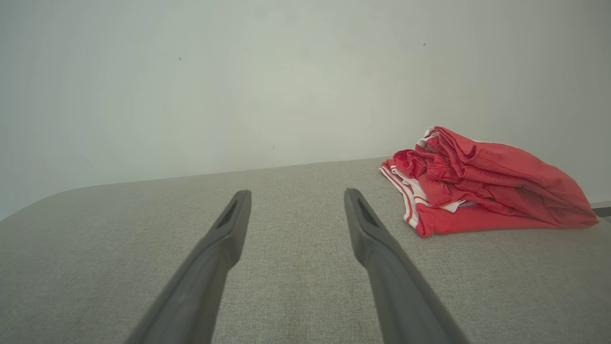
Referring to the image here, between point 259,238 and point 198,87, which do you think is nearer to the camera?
point 259,238

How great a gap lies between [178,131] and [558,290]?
77.3 cm

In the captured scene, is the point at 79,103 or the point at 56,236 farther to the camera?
the point at 79,103

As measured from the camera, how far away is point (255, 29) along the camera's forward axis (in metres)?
0.536

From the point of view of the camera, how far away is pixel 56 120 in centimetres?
64.4

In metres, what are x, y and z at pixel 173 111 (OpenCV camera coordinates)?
(-0.352, -0.212, 0.626)

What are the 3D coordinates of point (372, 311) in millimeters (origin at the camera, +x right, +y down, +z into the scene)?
(57, 103, 198)

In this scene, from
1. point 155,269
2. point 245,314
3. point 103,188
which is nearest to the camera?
point 245,314

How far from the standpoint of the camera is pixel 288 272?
0.793 ft

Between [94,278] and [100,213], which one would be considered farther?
[100,213]

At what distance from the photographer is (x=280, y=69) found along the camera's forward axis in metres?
0.570

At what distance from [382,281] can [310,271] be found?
177 millimetres

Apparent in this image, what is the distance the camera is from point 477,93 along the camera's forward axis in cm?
56.6

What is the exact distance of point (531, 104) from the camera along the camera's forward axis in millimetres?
565

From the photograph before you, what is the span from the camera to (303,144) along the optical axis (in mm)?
649

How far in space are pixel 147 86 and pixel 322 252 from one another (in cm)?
64.5

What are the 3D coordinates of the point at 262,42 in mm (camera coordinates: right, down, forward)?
(-100, -347, 547)

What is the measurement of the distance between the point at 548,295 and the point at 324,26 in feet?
1.946

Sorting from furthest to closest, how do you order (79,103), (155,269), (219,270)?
(79,103) → (155,269) → (219,270)

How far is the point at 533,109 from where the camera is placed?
0.569 m

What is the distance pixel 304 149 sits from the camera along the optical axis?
0.653 m

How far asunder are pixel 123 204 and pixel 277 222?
28.9 centimetres

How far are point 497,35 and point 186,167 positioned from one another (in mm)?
854
